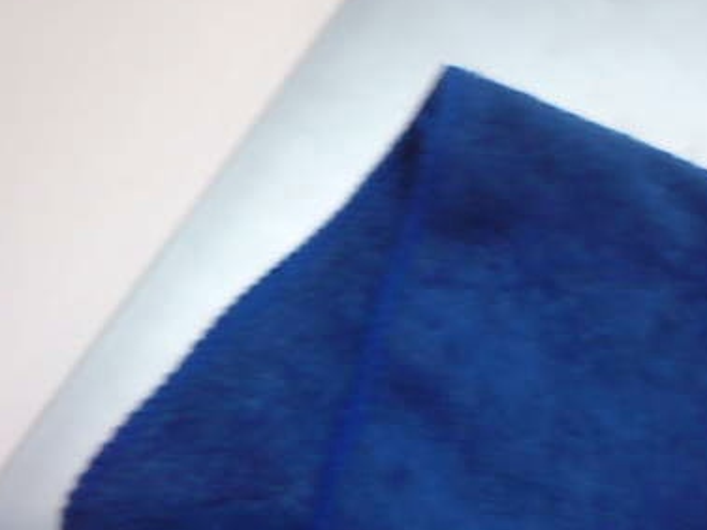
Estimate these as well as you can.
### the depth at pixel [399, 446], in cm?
14.9

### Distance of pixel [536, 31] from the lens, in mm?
222

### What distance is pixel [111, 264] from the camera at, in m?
0.215

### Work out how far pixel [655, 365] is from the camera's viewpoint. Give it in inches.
6.3

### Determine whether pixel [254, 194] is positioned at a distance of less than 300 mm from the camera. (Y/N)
Y

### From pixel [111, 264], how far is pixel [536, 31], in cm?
12.3

